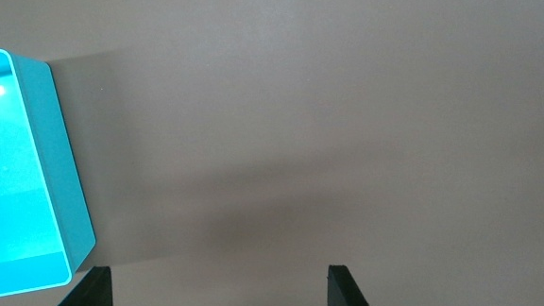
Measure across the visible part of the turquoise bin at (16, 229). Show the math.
True size: about 32.6 cm
Edge pixels: (17, 56), (17, 292)
Size in the image = 292 - 56 = 236 px
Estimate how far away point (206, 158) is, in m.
0.57
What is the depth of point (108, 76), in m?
0.55
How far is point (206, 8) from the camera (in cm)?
53.2
